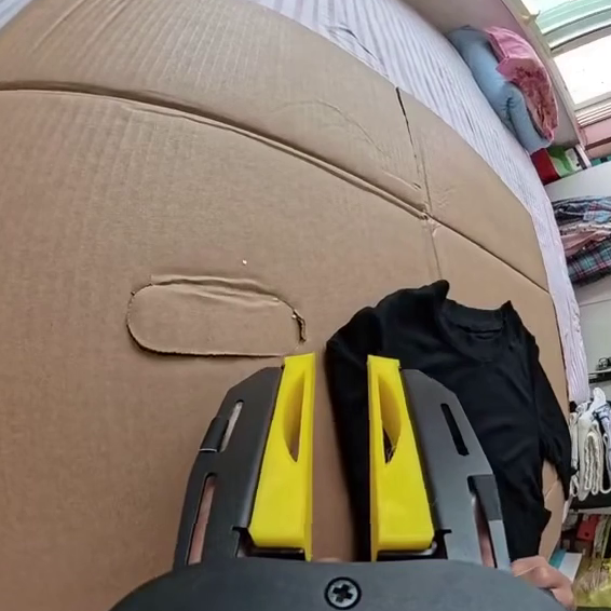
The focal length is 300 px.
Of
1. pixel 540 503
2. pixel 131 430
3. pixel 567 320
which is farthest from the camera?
pixel 567 320

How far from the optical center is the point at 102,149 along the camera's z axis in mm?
223

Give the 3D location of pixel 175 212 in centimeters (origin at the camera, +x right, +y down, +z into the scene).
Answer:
(-11.2, -8.3, 25.0)

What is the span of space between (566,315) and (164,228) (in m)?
1.685

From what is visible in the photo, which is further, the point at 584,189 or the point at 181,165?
the point at 584,189

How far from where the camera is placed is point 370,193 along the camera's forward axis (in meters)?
0.414

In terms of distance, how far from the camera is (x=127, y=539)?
154 millimetres

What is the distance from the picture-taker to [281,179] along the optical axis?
0.326m

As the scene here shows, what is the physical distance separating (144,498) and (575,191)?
3372 mm

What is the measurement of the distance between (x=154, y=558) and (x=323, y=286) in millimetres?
291

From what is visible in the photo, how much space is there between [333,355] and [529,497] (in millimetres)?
639

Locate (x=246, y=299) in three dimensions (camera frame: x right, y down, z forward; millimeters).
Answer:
(-52, -6, 267)

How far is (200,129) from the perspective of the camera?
0.930 feet

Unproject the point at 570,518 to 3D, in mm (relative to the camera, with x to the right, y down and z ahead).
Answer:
(2517, 1910, 1677)

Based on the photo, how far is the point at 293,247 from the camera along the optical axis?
1.022 feet

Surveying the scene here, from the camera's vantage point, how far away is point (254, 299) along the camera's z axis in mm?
271

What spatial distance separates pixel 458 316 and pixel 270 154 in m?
0.363

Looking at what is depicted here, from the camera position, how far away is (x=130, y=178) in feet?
0.764

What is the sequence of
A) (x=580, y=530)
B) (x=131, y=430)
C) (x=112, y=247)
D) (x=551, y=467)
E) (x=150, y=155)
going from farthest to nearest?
1. (x=580, y=530)
2. (x=551, y=467)
3. (x=150, y=155)
4. (x=112, y=247)
5. (x=131, y=430)

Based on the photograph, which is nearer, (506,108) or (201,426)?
(201,426)

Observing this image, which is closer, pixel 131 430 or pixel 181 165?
pixel 131 430

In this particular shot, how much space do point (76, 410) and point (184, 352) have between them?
0.092 m

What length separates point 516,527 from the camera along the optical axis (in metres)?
0.437
